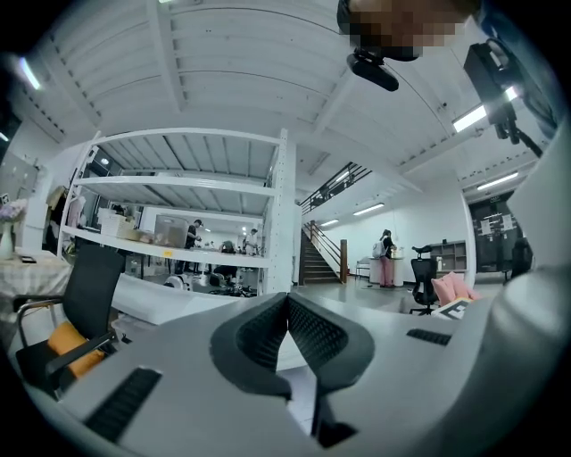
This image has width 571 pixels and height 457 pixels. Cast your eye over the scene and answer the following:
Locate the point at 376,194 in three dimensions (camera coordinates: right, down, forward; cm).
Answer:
(251.5, -97.9, 326.7)

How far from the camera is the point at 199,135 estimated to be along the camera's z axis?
0.756 metres

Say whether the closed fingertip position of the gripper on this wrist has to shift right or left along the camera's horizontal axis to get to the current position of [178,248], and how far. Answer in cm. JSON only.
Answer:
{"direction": "left", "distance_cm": 87.9}

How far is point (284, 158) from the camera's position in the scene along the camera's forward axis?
852 mm

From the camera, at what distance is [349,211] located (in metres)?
4.569

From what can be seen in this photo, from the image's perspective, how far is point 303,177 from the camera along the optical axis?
616.2cm

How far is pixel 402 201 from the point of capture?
2986mm

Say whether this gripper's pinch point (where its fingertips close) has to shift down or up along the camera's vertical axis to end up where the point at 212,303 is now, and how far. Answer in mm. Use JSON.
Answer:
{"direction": "down", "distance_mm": 157}

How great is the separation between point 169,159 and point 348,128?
228.3cm

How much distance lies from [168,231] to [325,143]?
6.860 ft

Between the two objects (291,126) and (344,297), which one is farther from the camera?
(344,297)

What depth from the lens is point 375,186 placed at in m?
2.965

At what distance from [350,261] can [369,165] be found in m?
3.431

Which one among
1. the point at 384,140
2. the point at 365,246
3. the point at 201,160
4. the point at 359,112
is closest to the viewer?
the point at 201,160

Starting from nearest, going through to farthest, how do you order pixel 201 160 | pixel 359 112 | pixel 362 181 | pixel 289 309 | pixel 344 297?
pixel 289 309 < pixel 201 160 < pixel 359 112 < pixel 344 297 < pixel 362 181

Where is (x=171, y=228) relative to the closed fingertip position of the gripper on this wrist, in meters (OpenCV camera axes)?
(-0.893, -0.064, 0.760)

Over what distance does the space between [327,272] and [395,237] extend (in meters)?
2.197

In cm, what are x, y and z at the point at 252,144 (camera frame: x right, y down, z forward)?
(-25.1, -64.5, 90.4)

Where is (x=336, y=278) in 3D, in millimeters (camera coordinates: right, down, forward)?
(1507, 1455, 3678)

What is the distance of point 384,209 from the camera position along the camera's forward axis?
139.22 inches

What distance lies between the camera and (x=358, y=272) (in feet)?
13.303

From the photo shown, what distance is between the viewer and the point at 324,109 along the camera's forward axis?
1333mm

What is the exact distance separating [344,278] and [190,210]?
3801mm

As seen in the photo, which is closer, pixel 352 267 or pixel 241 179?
pixel 241 179

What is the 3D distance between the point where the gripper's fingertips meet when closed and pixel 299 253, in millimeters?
3301

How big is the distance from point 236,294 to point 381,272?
3.426 meters
